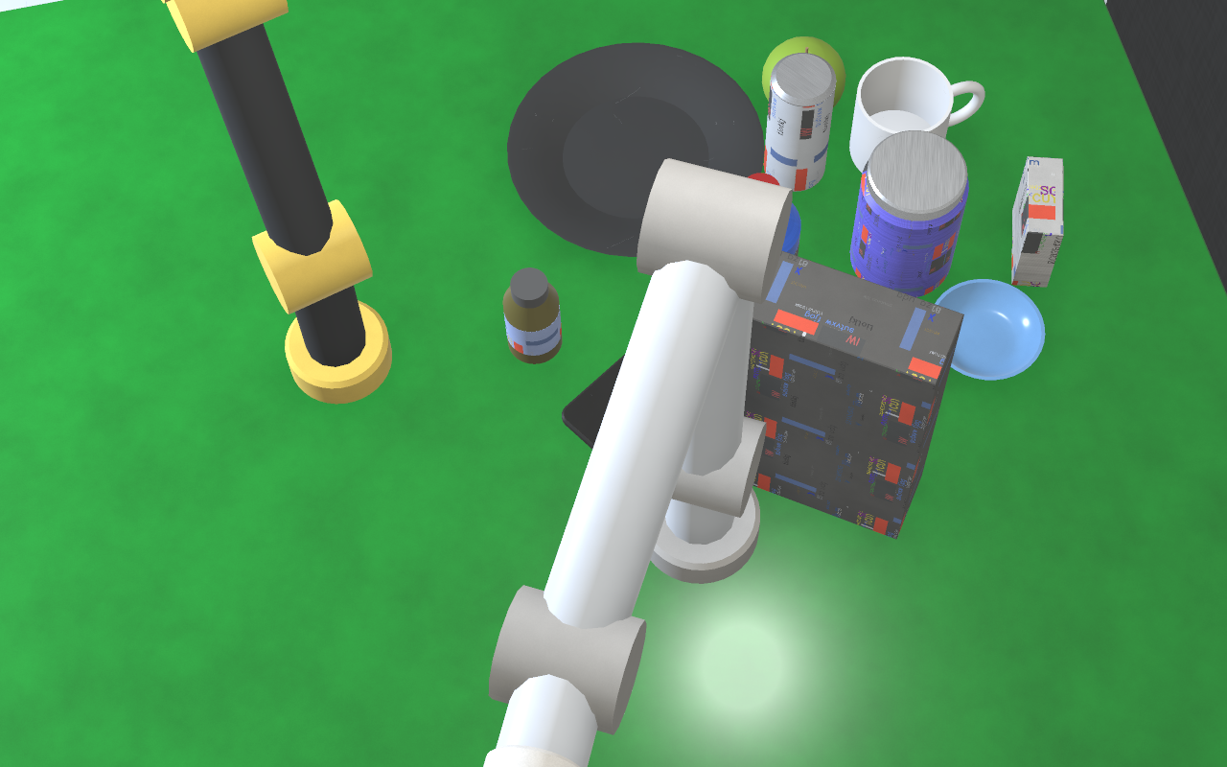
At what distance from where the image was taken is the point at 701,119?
1820 millimetres

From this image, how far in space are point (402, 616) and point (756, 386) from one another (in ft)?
1.109

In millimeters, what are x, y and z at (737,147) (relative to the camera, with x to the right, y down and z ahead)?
(107, -204, 1798)

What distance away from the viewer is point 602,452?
124.6 centimetres

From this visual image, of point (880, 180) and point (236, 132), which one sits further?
point (880, 180)

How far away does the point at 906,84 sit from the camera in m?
1.789

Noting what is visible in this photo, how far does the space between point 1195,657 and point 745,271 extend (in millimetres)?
581

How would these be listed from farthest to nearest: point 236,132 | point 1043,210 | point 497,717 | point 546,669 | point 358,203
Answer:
point 358,203
point 1043,210
point 497,717
point 236,132
point 546,669

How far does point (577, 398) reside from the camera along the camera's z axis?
66.60 inches

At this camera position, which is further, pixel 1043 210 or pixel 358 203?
pixel 358 203

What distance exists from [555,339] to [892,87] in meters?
0.375

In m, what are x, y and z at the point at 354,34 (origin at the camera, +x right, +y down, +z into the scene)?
(-0.234, -0.316, 1.878)

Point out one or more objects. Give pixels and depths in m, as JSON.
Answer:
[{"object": "bottle", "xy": [532, 317], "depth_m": 1.656}, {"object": "can", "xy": [798, 120], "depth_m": 1.692}]

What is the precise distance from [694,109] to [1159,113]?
63.6 centimetres

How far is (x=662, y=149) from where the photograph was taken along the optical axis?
180.8 centimetres

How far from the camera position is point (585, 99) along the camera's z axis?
1.830 meters

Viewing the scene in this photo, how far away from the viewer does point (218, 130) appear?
72.09 inches

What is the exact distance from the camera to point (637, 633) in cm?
124.2
